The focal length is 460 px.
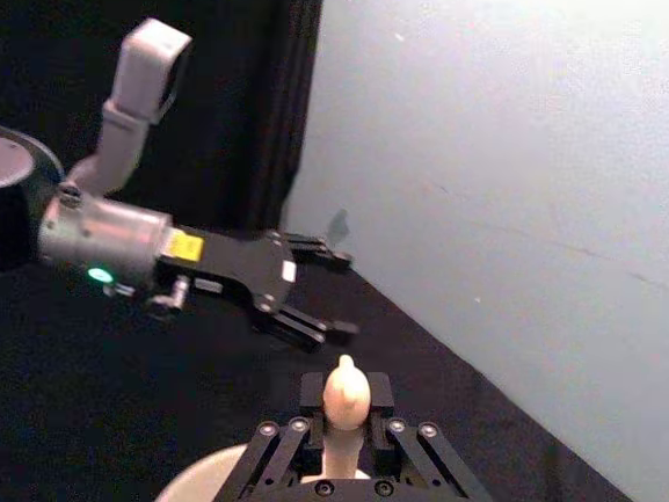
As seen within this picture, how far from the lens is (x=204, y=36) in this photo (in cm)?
82.6

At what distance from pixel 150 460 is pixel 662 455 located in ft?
1.332

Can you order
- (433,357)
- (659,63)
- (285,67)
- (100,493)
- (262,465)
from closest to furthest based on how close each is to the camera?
(262,465) → (100,493) → (659,63) → (433,357) → (285,67)

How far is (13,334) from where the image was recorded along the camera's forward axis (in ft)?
1.340

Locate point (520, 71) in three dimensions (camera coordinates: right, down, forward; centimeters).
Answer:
(20.5, -19.9, 50.2)

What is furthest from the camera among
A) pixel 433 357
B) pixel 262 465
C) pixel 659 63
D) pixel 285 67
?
pixel 285 67

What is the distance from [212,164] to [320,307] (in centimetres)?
46.1

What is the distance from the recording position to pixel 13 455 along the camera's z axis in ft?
0.975

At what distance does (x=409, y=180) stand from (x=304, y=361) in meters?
0.315

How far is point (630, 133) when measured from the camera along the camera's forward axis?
0.405 metres

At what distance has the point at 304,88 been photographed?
0.917 metres

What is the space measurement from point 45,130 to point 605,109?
817mm

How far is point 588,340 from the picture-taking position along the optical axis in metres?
0.437

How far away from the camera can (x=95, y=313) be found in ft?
1.551

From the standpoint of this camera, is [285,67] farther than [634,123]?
Yes

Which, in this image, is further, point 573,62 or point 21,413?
point 573,62

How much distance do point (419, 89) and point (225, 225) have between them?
52.6 centimetres

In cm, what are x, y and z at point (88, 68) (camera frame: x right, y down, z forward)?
(-41.8, -31.0, 75.4)

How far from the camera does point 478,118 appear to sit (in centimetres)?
55.3

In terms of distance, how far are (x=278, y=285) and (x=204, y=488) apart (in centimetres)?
13.9

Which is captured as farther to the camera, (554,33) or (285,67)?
(285,67)

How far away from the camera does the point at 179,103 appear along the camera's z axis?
84.5 centimetres

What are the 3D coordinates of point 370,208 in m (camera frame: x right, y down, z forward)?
(0.058, -0.070, 0.742)
